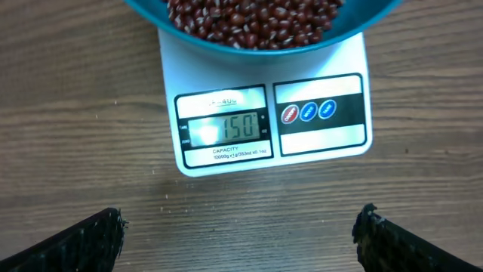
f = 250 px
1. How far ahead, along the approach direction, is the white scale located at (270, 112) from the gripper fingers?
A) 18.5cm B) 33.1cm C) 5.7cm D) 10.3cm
D
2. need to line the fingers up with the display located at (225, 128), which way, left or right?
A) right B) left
B
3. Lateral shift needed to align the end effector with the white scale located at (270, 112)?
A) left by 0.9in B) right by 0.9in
B
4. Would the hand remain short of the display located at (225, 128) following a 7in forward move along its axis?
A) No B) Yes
A
